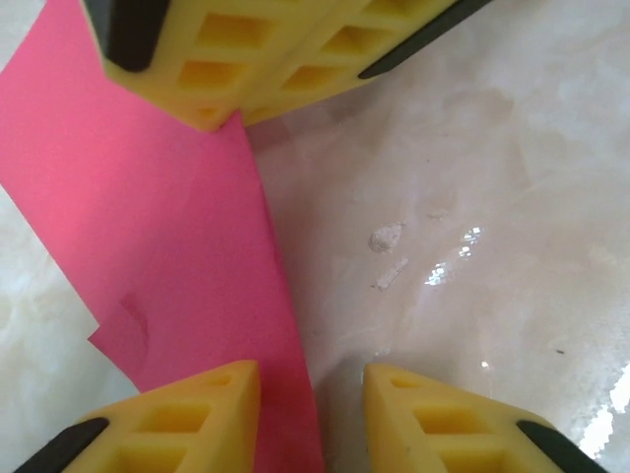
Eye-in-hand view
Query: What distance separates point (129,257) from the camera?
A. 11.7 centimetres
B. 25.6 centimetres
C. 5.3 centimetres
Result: A. 11.7 centimetres
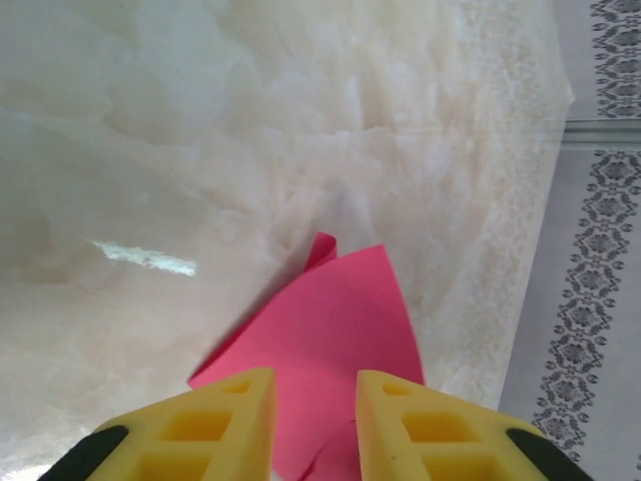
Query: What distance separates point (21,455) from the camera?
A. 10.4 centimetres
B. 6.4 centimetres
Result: A. 10.4 centimetres
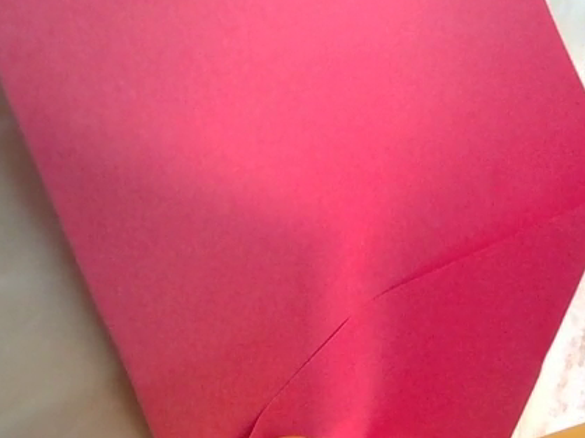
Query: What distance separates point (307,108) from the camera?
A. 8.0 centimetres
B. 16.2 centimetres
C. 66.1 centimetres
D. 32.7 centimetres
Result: A. 8.0 centimetres
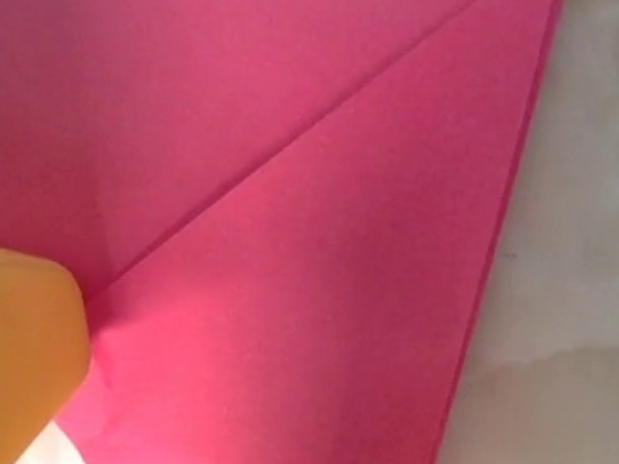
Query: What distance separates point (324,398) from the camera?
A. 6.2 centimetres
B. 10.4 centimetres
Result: B. 10.4 centimetres
